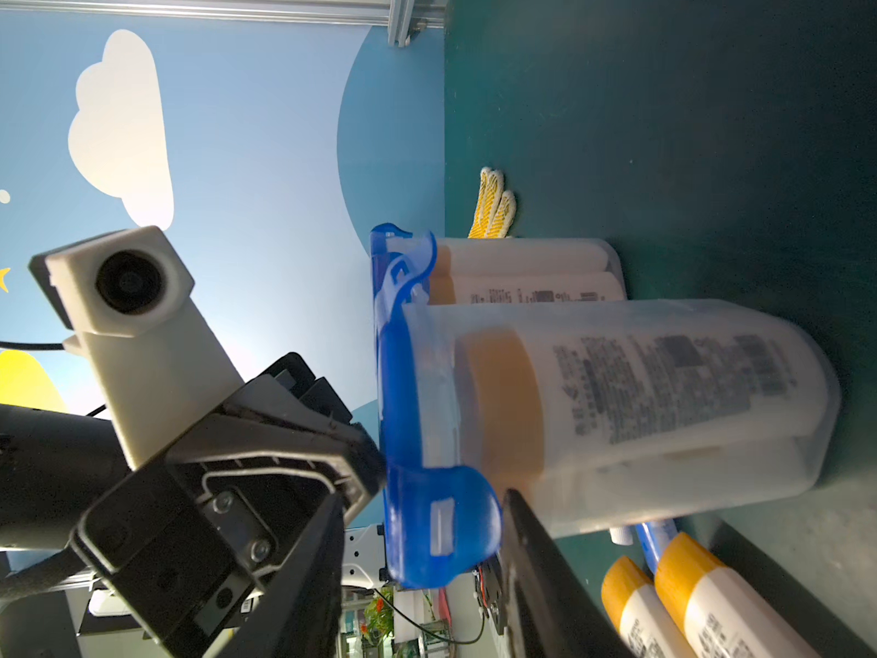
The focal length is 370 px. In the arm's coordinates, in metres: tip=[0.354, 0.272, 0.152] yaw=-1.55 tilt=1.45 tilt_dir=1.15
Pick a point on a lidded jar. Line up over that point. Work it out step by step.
Lidded jar: pixel (808, 456)
Going straight down, the gripper lands at: (863, 487)
Gap right in the picture ≈ -0.009 m
Gap up in the picture ≈ 0.006 m
Picture right, in the arm's axes = (cos(yaw), sin(yaw)) = (cos(-1.55), sin(-1.55)) = (0.021, -1.000)
Picture up, in the arm's axes = (-sin(yaw), cos(yaw)) = (1.000, 0.021)
Move = gap right × picture right + gap up × picture up = -0.009 × (0.021, -1.000) + 0.006 × (1.000, 0.021) = (0.006, 0.009) m
Target = tip + move = (0.354, 0.272) + (0.006, 0.009) = (0.360, 0.281) m
Distance to move = √(0.006² + 0.009²) = 0.011 m
Lined up to begin with (within 0.02 m)? 0.011 < 0.02, so yes
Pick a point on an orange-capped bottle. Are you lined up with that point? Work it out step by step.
Orange-capped bottle: pixel (655, 392)
Going straight down, the gripper lands at: (863, 487)
Gap right in the picture ≈ -0.009 m
Gap up in the picture ≈ 0.027 m
Picture right, in the arm's axes = (cos(yaw), sin(yaw)) = (cos(-1.55), sin(-1.55)) = (0.021, -1.000)
Picture up, in the arm's axes = (-sin(yaw), cos(yaw)) = (1.000, 0.021)
Move = gap right × picture right + gap up × picture up = -0.009 × (0.021, -1.000) + 0.027 × (1.000, 0.021) = (0.027, 0.010) m
Target = tip + move = (0.354, 0.272) + (0.027, 0.010) = (0.381, 0.282) m
Distance to move = √(0.027² + 0.010²) = 0.029 m
Lined up (within 0.02 m)? 0.029 ≥ 0.02, so no
